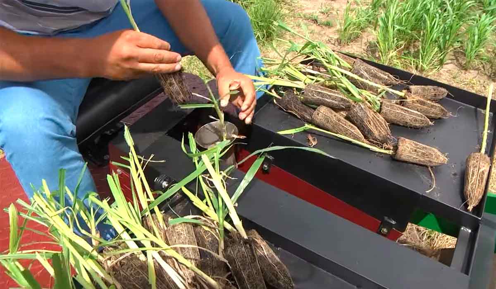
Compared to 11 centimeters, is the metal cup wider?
no
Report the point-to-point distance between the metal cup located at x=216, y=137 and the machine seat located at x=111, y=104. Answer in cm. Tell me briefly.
Somewhere around 24.9 centimeters.
